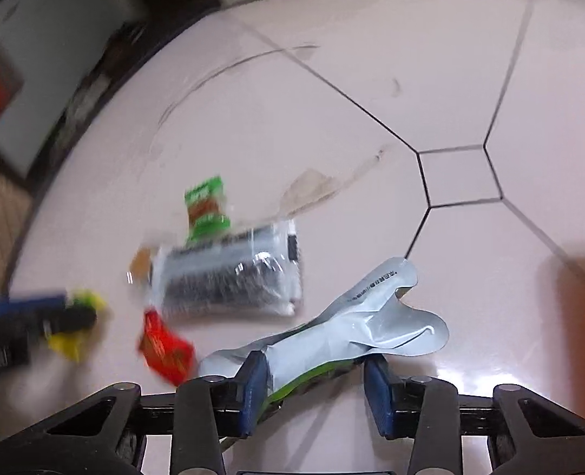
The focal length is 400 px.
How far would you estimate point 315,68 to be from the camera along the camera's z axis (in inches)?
13.21

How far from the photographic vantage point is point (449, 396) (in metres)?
0.08

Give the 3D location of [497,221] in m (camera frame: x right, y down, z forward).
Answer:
(0.114, -0.010, 0.206)

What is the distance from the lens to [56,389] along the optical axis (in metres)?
0.22

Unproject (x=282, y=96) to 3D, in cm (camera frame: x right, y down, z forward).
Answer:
(-0.9, -11.7, 32.1)

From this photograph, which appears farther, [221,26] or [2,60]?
[2,60]

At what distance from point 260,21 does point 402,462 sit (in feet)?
1.50

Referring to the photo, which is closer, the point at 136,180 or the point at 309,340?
the point at 309,340

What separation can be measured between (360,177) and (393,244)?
0.179 feet

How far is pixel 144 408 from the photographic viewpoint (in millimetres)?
85

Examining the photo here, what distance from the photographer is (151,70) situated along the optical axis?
0.43 m

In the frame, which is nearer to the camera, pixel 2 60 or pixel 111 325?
pixel 111 325

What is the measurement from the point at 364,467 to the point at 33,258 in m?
0.31

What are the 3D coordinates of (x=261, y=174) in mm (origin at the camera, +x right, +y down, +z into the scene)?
(-22, -43, 274)

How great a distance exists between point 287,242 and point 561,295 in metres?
0.15

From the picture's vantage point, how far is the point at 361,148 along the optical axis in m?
0.26

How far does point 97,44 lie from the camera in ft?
7.54

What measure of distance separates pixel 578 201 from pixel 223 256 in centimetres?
20.9

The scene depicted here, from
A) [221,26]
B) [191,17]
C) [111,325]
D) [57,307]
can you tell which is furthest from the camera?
[191,17]

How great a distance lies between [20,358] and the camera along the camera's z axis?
0.15 metres

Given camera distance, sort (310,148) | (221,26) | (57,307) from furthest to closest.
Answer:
(221,26), (310,148), (57,307)

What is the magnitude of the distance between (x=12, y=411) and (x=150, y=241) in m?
0.17

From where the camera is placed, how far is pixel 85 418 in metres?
0.07
